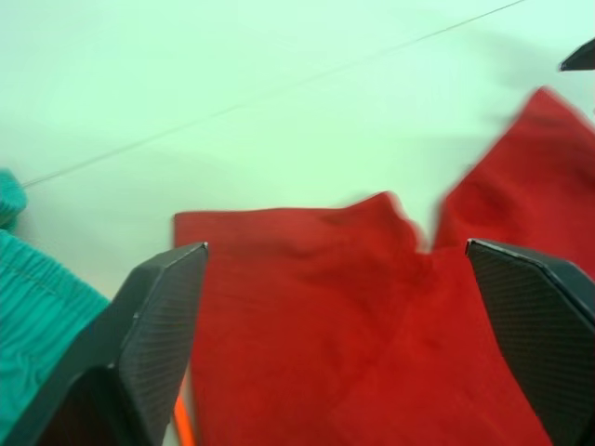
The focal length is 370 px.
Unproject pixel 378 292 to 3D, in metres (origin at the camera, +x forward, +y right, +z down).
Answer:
(0.171, 0.038, 0.033)

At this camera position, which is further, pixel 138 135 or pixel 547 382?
pixel 138 135

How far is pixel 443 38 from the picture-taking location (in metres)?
0.309

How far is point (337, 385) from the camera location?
144mm

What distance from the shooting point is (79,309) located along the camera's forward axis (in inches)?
5.00

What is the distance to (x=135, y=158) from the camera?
18.8 centimetres

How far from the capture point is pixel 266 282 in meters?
0.166

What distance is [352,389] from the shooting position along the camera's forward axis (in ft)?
0.472

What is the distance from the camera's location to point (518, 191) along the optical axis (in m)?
0.227

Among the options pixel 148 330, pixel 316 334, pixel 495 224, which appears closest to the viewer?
pixel 148 330

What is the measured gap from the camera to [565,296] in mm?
63

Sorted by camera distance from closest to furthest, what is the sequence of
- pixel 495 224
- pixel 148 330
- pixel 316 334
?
1. pixel 148 330
2. pixel 316 334
3. pixel 495 224

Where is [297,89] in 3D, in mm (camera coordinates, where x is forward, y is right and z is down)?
(240, -1, -87)

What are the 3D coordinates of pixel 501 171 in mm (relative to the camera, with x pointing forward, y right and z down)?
(239, 134, -34)

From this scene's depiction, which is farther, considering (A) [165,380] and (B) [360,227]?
(B) [360,227]

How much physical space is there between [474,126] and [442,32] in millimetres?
119

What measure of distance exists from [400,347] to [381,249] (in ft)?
0.154

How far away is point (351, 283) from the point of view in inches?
6.81

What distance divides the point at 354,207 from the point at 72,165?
142 millimetres

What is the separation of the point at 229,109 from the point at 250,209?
74 mm

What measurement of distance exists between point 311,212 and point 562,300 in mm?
129

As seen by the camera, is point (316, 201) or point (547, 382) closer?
point (547, 382)

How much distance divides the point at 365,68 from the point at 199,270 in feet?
0.743
